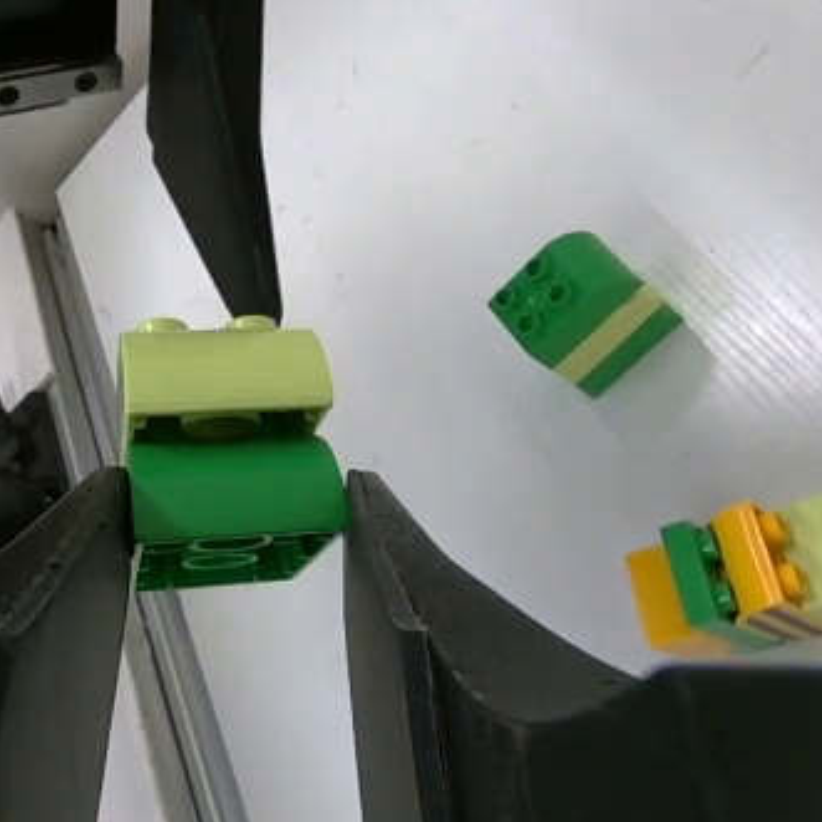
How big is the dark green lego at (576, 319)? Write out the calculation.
True size: about 4.7 cm
Edge pixels: (536, 360), (627, 268)
Apparent size = sqrt((627 - 536)^2 + (360 - 268)^2) = 129 px
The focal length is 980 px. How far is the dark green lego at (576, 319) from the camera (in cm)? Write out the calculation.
Distance from the camera = focal length * true size / apparent size = 980 * 4.7 / 129 = 35.7 cm
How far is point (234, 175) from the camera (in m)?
0.200
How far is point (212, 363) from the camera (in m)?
0.151
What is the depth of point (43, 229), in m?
0.794
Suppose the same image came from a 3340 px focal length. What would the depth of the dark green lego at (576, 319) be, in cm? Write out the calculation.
Distance from the camera = focal length * true size / apparent size = 3340 * 4.7 / 129 = 121.7 cm
